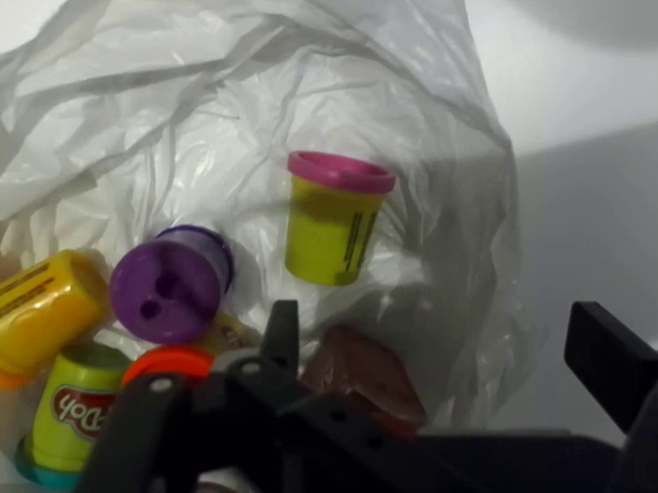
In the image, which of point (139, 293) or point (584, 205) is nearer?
point (139, 293)

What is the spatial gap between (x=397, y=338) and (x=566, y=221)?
4.46 inches

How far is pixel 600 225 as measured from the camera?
27.7 cm

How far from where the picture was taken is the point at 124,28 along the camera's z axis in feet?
0.678

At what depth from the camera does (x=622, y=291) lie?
28.6 centimetres

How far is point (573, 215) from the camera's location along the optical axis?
27.5 centimetres

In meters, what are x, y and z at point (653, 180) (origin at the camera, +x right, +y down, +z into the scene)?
(0.179, -0.037, 0.274)

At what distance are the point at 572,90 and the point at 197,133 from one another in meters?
0.194

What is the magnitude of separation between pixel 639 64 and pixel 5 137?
306 millimetres

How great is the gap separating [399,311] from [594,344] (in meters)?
0.136

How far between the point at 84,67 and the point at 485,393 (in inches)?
8.47

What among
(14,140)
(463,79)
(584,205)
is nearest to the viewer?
(463,79)

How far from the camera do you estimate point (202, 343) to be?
22.2 centimetres

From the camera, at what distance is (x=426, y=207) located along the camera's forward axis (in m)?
0.251

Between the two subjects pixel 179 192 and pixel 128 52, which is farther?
pixel 179 192

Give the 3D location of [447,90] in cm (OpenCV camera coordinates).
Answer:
(4.7, -6.2, 19.9)

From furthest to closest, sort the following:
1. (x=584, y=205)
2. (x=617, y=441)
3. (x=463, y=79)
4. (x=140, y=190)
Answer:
(x=617, y=441) > (x=584, y=205) > (x=140, y=190) > (x=463, y=79)

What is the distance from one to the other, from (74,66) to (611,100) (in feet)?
0.847

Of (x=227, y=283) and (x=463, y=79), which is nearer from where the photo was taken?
(x=463, y=79)

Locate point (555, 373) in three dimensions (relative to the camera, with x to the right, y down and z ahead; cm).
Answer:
(13.3, 7.5, 29.3)

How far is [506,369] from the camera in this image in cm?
21.5

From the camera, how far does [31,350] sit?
0.228 metres

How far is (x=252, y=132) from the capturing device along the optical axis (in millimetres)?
247
